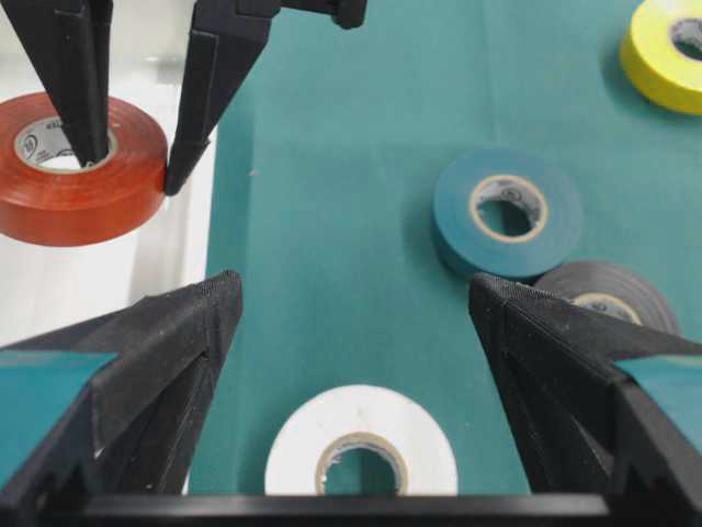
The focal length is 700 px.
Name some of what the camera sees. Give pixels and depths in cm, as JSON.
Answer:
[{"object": "cloth", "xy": [362, 457], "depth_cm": 29.3}, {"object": "teal tape", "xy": [507, 210], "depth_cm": 35.0}]

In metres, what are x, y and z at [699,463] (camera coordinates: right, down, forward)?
(0.040, 0.023, 0.078)

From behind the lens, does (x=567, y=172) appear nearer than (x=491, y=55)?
Yes

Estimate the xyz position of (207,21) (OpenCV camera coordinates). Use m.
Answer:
(-0.039, -0.070, 0.206)

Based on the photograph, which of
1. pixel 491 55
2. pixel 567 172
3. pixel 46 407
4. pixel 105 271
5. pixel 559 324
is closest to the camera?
pixel 46 407

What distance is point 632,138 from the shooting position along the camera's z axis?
1.222ft

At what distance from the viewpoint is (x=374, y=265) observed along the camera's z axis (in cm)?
33.5

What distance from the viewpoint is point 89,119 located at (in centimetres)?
22.1

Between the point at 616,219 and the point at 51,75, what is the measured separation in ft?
0.882

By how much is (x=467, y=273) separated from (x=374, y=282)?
4.4 cm

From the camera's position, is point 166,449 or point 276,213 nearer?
point 166,449

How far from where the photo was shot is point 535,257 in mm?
317

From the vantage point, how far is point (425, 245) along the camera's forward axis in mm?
340

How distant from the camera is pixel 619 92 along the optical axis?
1.266ft

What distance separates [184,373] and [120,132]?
13.0 centimetres

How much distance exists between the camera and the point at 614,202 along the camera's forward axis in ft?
1.163

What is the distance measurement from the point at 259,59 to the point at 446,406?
213 millimetres

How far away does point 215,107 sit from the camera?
0.737ft
